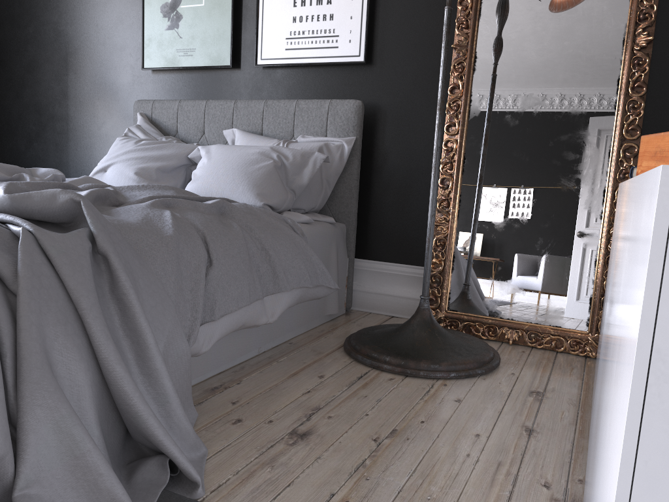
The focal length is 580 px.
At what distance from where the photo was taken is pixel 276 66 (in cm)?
379

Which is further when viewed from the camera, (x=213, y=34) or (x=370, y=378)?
(x=213, y=34)

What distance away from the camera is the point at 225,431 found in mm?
1913

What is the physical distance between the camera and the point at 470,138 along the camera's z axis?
10.5 ft

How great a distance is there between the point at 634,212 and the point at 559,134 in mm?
2503

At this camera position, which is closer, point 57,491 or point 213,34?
point 57,491

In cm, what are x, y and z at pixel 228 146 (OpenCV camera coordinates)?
(-61, -66, 332)

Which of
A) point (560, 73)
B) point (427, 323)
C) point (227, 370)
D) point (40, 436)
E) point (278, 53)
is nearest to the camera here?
point (40, 436)

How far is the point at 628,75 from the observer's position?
9.38 ft

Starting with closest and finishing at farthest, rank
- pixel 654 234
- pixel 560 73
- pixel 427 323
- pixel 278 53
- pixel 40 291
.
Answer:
1. pixel 654 234
2. pixel 40 291
3. pixel 427 323
4. pixel 560 73
5. pixel 278 53

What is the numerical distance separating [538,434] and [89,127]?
4.02 m

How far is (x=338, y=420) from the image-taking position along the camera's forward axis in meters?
2.05

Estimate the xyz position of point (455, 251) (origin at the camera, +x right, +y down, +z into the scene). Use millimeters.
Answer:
(677, -60, 3252)

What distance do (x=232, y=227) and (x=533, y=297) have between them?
5.41ft

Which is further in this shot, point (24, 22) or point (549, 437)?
point (24, 22)

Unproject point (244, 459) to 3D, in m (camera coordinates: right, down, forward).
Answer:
(-0.27, 0.59, 1.74)

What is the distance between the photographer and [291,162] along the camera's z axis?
3.19 meters

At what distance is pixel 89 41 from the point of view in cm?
446

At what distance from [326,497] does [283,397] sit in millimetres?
703

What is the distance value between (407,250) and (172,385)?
2143 millimetres

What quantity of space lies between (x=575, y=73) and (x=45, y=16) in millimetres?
4040

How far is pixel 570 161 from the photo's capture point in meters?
2.99

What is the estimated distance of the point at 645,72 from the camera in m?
2.81
